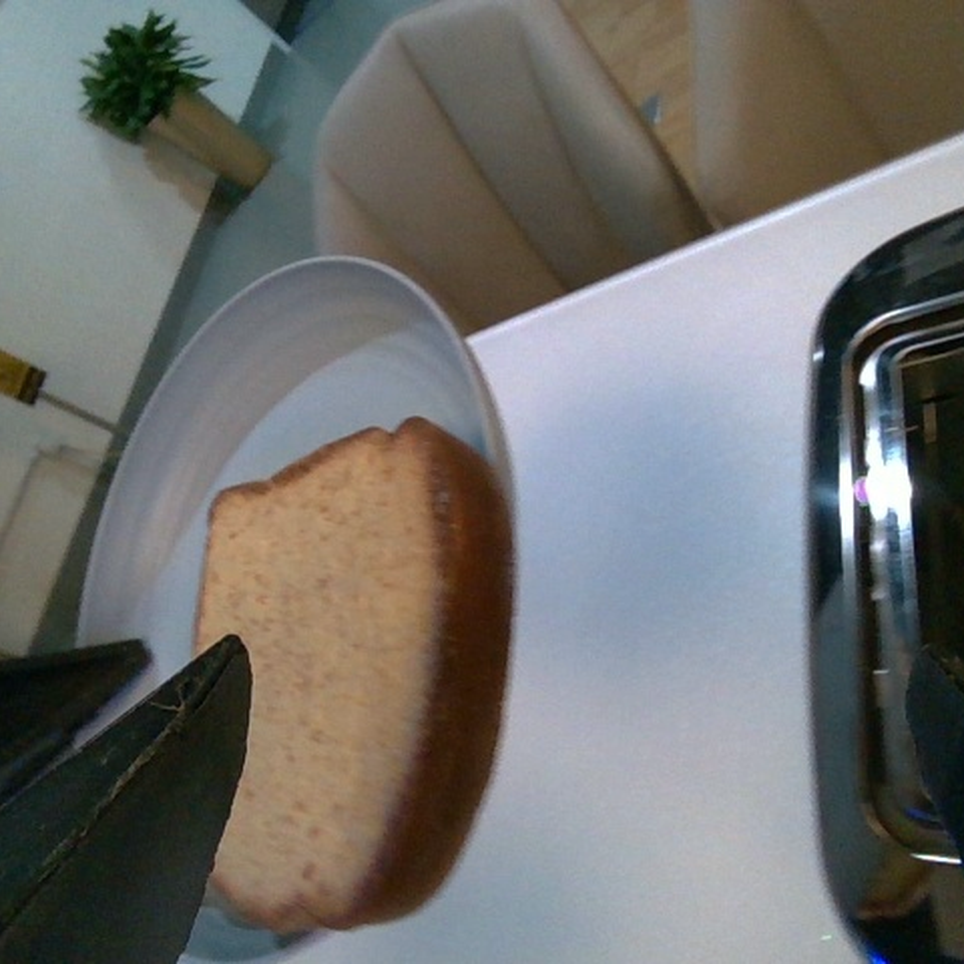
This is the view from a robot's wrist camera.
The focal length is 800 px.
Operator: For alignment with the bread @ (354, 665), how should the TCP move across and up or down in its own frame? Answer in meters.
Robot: left: 0.044 meters; down: 0.057 meters
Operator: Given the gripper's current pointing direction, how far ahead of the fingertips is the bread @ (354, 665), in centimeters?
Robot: 6.3 centimeters
